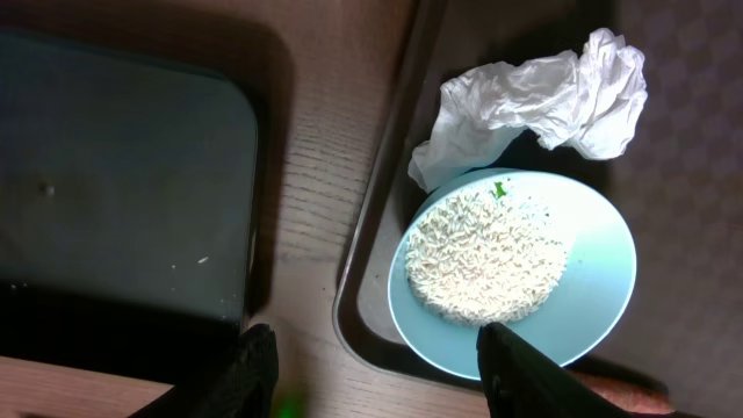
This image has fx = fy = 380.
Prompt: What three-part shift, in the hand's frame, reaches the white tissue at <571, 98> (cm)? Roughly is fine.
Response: 8 cm right, 4 cm up, 9 cm forward

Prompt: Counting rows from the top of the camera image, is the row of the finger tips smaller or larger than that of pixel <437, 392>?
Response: smaller

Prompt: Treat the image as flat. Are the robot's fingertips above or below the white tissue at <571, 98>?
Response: below

